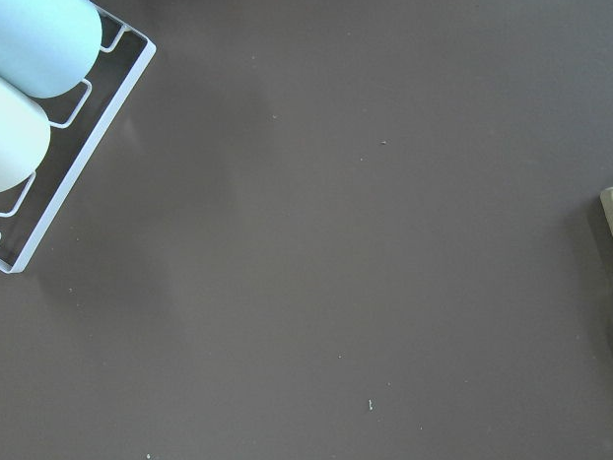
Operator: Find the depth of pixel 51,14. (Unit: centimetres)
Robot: 27.0
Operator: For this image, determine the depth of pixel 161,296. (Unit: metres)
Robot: 0.377
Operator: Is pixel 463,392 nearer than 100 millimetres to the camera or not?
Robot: no
